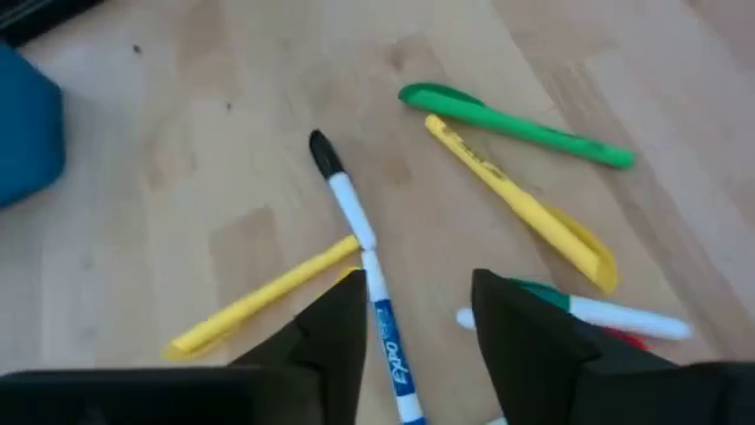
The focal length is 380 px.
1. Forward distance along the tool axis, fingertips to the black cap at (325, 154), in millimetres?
141
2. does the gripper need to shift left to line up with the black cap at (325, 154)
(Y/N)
Y
